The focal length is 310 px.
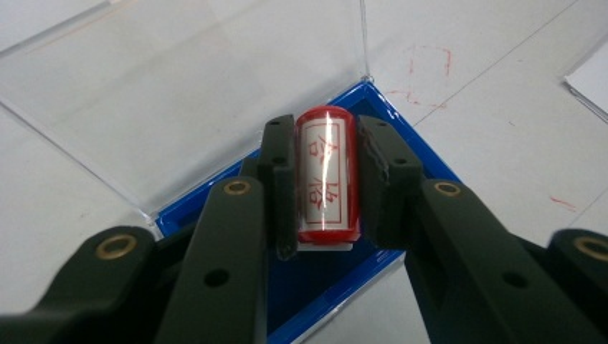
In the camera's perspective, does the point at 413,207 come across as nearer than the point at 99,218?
Yes

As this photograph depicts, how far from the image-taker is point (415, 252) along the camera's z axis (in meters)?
0.081

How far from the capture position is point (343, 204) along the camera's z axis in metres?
0.094

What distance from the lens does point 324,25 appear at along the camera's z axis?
20.3cm

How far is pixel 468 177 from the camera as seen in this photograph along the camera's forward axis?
0.171m

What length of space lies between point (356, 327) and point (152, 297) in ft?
0.366

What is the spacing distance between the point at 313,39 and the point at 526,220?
6.35 inches

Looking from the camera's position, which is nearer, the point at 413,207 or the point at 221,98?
the point at 413,207

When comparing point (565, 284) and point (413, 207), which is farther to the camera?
point (413, 207)

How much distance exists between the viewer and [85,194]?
169 mm

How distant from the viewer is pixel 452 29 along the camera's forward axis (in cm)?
20.1

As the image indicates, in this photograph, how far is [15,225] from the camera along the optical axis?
0.163 m

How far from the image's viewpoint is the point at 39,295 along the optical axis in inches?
6.00

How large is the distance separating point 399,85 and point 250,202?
0.147 meters

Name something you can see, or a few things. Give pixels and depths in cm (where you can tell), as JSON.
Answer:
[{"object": "red stamp", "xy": [327, 175], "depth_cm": 9.5}, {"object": "clear lid", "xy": [185, 86]}]

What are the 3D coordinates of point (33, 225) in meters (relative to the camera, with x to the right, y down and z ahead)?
(-0.143, 0.028, 0.163)

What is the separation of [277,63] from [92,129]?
4.56 inches

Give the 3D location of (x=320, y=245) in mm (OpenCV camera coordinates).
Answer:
(5, 23, 98)
